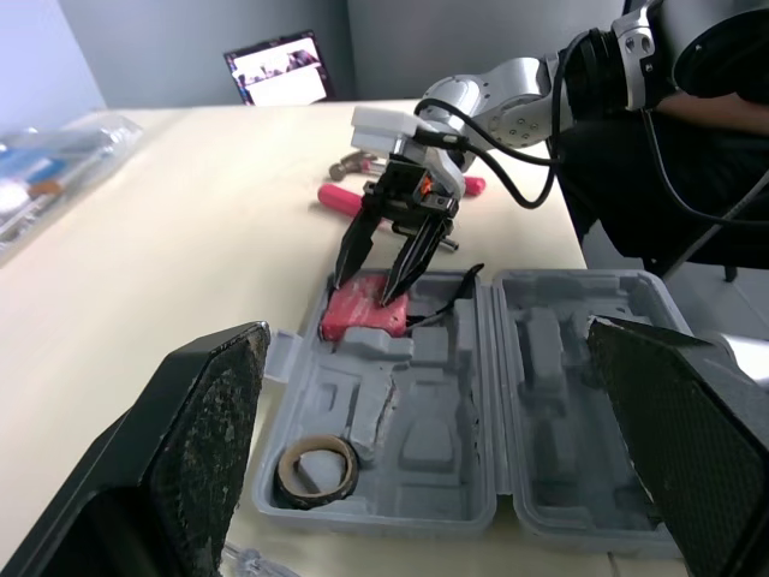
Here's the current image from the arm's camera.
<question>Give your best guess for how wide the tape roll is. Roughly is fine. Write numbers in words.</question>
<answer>four centimetres</answer>
